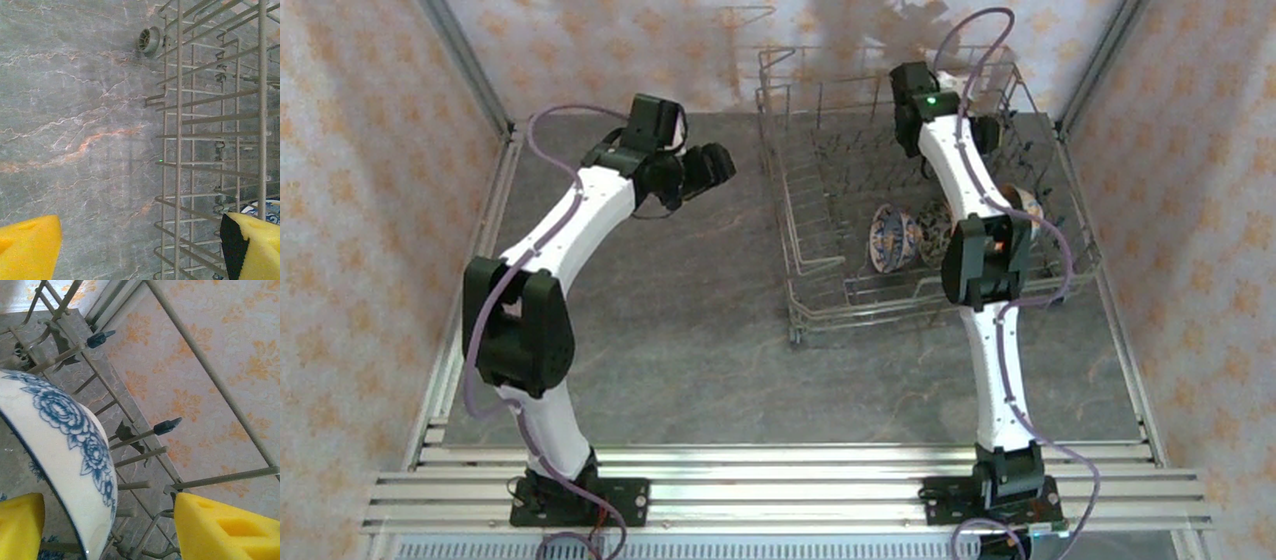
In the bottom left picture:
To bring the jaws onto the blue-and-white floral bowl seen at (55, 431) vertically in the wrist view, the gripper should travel 3.5 cm up.
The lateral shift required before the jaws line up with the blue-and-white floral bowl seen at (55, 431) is 1.9 cm left.
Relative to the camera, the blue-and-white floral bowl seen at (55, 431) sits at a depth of 7.7 cm.
